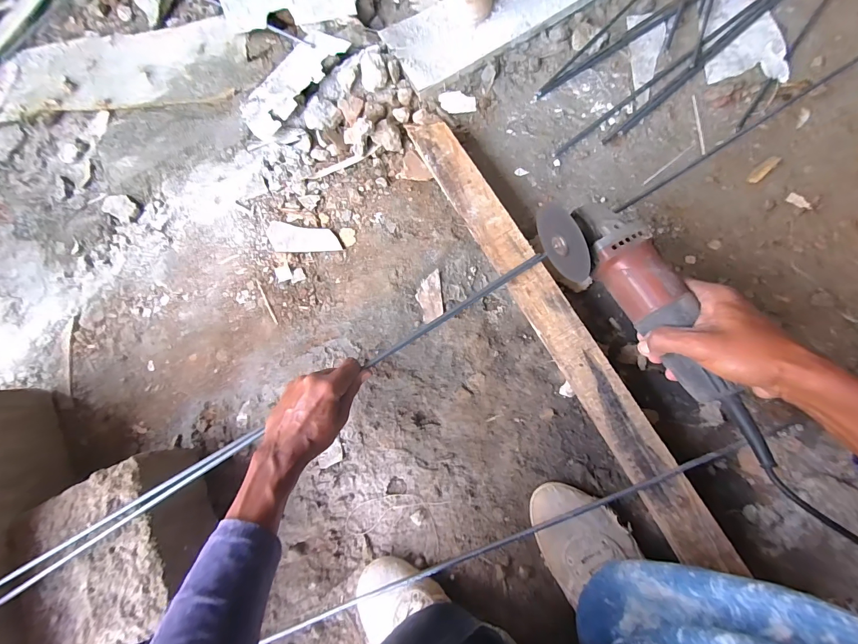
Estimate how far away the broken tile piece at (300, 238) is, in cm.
60.0
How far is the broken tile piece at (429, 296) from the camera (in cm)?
56.0
